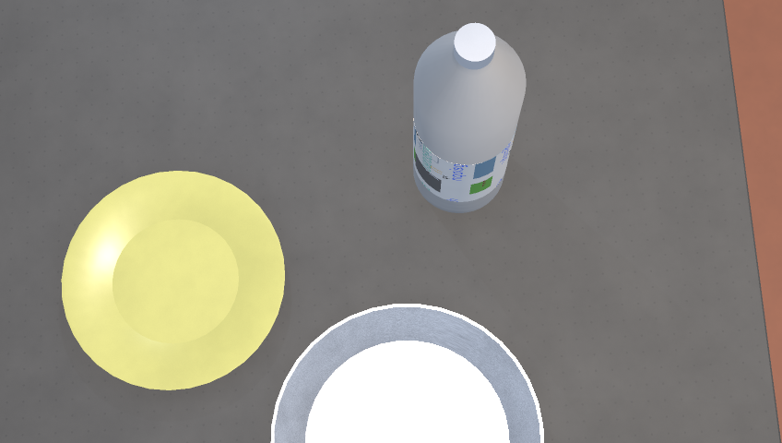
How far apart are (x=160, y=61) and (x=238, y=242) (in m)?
0.205

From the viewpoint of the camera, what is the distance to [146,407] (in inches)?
44.83

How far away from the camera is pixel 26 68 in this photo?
1225mm

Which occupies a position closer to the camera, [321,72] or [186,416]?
[186,416]

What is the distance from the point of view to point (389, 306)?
1.113 meters

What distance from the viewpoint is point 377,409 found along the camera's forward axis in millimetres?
1131

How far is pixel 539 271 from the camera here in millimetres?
1165

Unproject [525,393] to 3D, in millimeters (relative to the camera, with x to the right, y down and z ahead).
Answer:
(119, 153, 1099)

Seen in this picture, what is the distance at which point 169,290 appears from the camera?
1162mm

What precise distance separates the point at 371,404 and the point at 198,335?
173 mm

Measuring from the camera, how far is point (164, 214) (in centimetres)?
117.9

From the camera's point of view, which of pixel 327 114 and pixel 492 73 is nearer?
pixel 492 73

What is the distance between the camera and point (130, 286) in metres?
1.164

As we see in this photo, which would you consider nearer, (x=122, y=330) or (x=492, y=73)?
(x=492, y=73)

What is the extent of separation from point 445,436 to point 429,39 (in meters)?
0.390

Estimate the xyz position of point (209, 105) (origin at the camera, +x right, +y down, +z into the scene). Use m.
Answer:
(-0.178, -0.114, 1.213)

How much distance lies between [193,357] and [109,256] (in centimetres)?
12.8

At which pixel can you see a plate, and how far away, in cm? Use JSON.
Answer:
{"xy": [172, 280], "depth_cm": 116.5}
